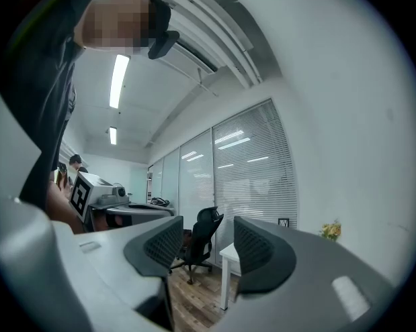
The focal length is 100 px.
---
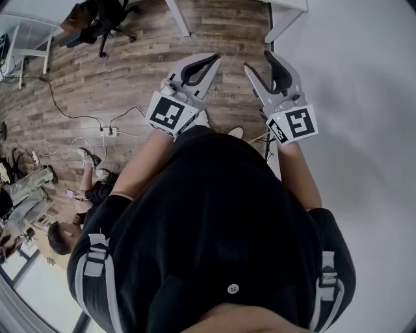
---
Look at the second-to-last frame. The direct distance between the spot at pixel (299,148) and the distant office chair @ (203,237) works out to 1.50 m.
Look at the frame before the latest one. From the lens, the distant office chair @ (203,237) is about 1.09 m away.
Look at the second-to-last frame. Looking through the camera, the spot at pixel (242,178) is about 1.33 m away.
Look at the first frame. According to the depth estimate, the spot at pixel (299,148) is 0.88 m from the camera.
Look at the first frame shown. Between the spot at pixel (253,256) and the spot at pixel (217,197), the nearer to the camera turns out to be the spot at pixel (253,256).
